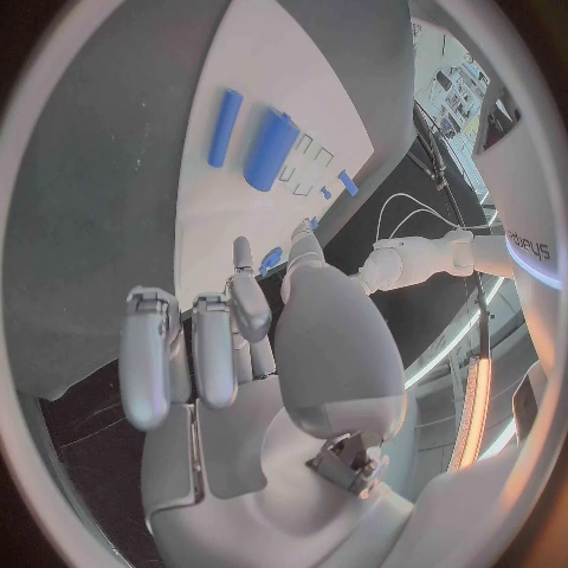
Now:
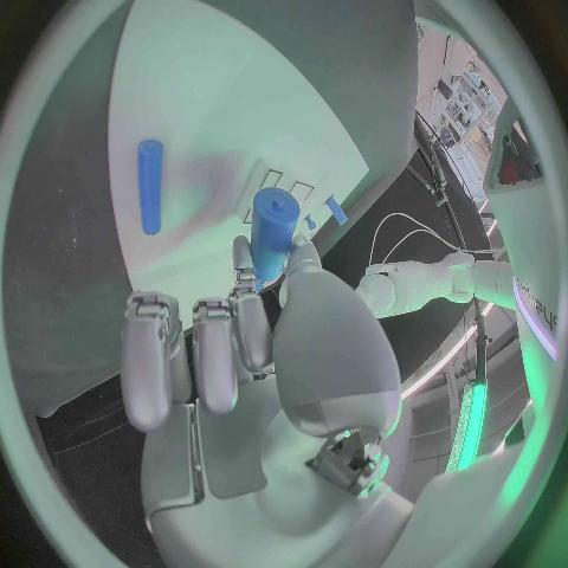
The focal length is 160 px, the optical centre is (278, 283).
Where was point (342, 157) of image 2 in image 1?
[353, 135]
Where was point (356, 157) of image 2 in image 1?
[364, 136]
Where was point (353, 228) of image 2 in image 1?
[359, 210]
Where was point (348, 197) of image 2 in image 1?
[358, 173]
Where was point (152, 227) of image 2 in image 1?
[223, 159]
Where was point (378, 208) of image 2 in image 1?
[382, 191]
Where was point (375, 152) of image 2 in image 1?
[380, 133]
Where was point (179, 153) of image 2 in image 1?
[249, 108]
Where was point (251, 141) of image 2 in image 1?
[294, 111]
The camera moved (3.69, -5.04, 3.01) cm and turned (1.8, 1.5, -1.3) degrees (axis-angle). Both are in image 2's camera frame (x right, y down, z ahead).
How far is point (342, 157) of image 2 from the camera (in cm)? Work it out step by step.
In image 1: (353, 135)
Lens distortion: too large to triangulate
Estimated depth ≈ 19.0 cm
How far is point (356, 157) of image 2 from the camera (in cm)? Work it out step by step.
In image 1: (364, 136)
Lens distortion: too large to triangulate
Estimated depth ≈ 21.1 cm
